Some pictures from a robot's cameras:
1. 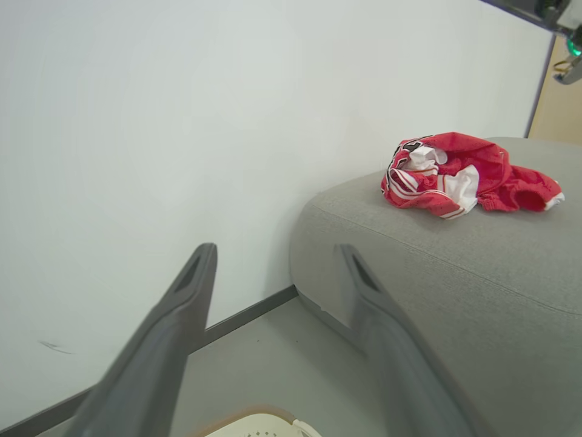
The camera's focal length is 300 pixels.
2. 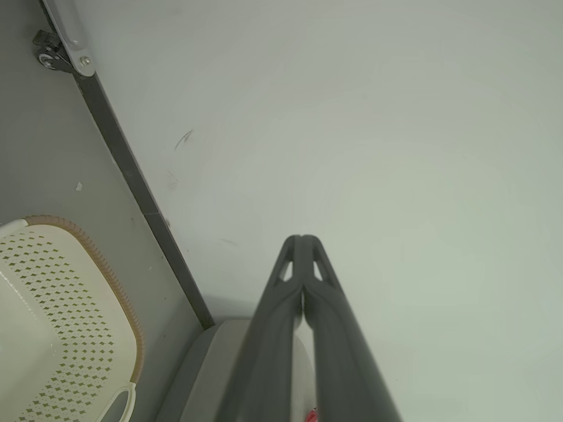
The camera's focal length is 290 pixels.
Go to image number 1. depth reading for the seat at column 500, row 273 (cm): 38
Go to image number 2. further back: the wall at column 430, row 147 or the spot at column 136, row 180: spot at column 136, row 180
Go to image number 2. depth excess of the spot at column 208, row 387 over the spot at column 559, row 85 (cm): 23
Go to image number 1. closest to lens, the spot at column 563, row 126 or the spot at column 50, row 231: spot at column 50, row 231
